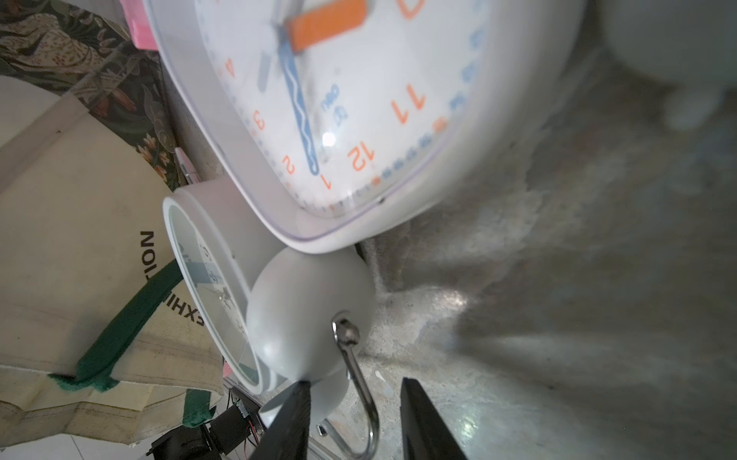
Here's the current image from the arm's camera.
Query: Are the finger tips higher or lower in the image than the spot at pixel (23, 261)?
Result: lower
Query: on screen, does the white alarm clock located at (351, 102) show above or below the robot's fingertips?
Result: above
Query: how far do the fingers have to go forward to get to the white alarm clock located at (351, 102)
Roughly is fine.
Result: 0.01 m
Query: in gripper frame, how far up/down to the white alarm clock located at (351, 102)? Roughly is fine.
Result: 0.09 m up
